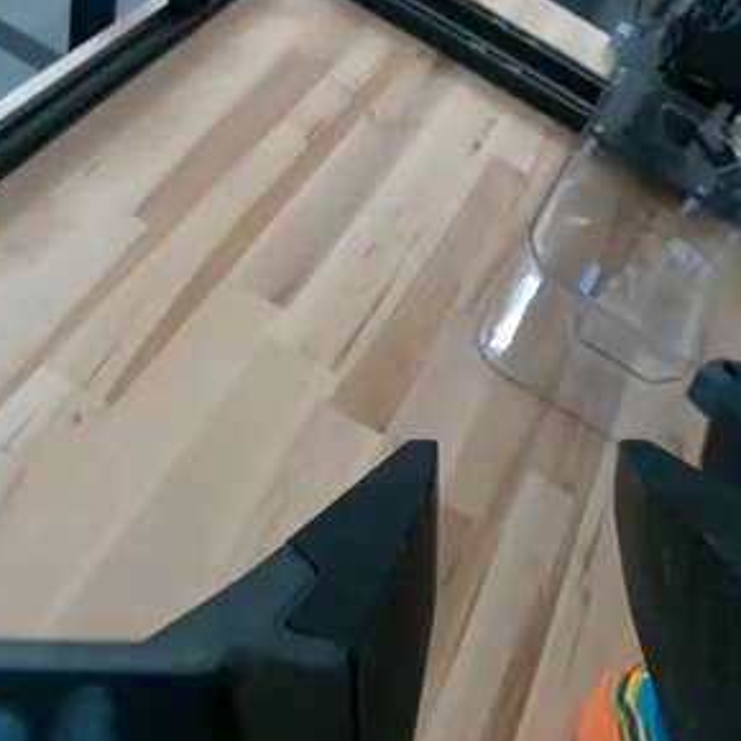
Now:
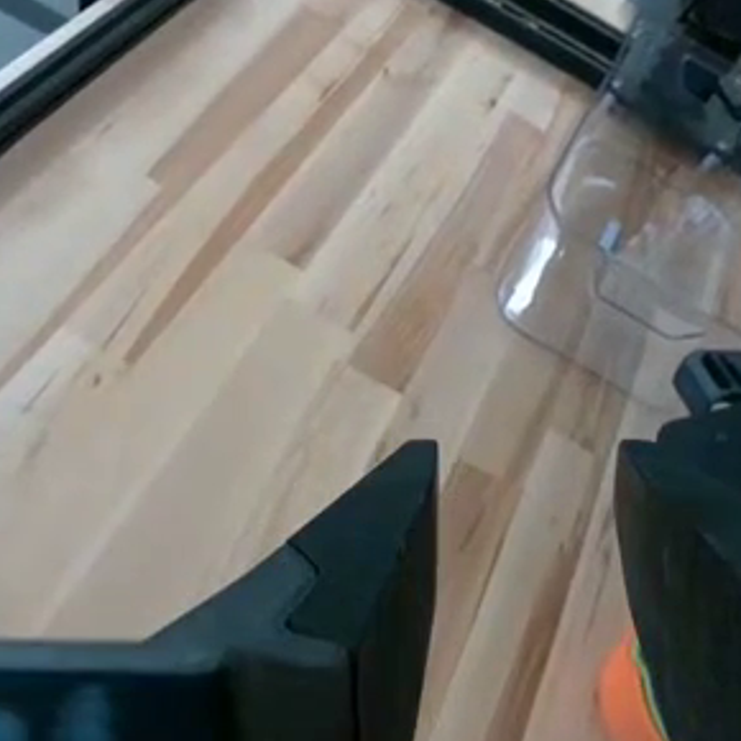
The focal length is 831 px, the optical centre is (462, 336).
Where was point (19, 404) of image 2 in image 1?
out of view
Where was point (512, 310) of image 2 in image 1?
[493, 351]
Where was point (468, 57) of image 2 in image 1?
[453, 100]
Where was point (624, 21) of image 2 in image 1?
[606, 68]
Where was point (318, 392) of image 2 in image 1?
[298, 432]
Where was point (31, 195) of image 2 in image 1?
[16, 233]
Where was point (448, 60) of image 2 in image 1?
[433, 103]
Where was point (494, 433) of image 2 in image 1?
[474, 474]
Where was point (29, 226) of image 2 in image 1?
[12, 263]
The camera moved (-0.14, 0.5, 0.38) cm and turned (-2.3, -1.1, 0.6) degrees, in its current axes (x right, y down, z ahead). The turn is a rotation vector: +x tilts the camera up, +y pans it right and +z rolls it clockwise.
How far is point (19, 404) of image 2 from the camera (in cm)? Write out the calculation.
Same point in image 1: out of view, so can't triangulate
Depth ~ 40.8 cm
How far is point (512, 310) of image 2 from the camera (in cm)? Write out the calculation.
Same point in image 1: (493, 351)
Lens distortion: small
Corrected for the turn = (493, 351) rotated by (2.3, 1.1, -0.6) degrees = (509, 317)
Shift in y = 317 - 310 = 7 px, too small to triangulate
Depth ~ 55.5 cm
